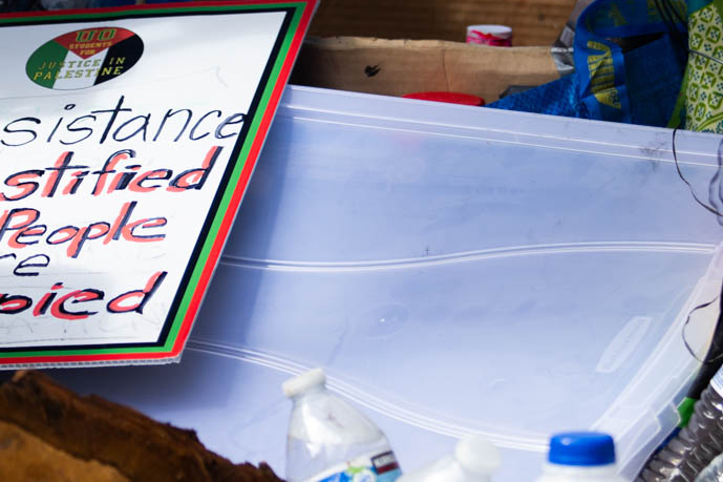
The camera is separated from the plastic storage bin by 171 centimetres.
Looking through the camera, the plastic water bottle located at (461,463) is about 138 centimetres away.
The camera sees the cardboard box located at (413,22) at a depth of 225 centimetres.
